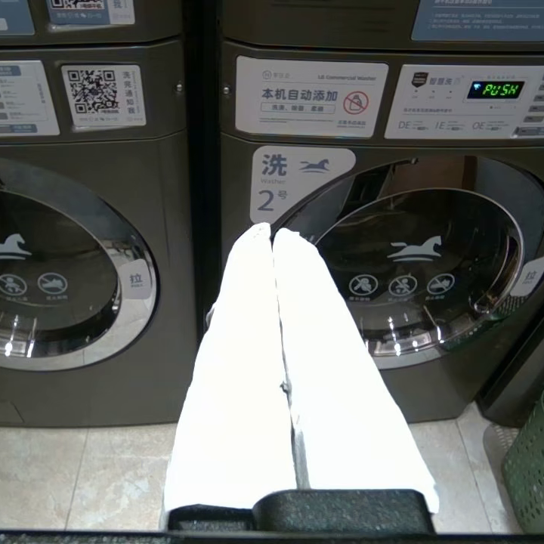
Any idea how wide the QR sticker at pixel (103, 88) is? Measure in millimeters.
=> ~98 mm.
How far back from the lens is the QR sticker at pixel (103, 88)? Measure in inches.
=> ~25.9 in.
